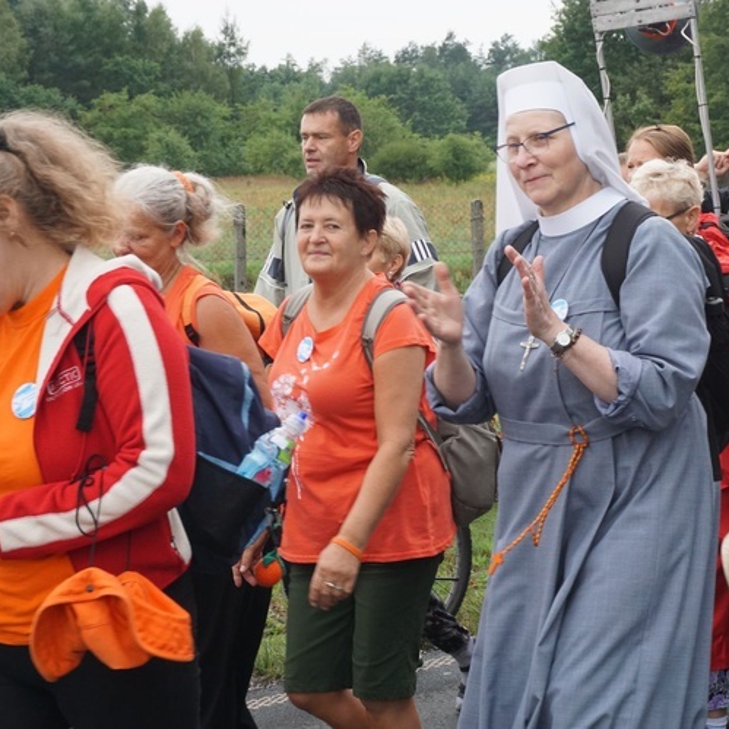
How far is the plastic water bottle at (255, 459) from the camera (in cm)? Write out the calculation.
Edges: (274, 431), (251, 480)
Physical size ≈ 13.2 cm
Size in the image = √((274 - 251)² + (480 - 431)²) = 54 px
Focal length ≈ 1380 px
Depth = focal length × physical size / size in the image = 1380 × 13.2 / 54 = 337.3 cm
